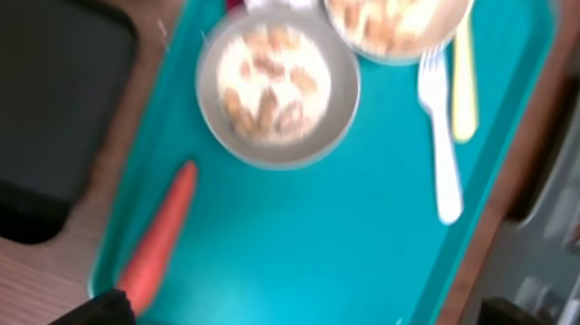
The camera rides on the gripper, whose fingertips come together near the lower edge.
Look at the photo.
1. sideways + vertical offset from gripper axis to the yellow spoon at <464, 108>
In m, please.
right 0.141m; down 0.064m
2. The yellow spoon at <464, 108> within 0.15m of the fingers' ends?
no
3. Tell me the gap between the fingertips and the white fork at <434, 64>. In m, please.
approximately 0.334m
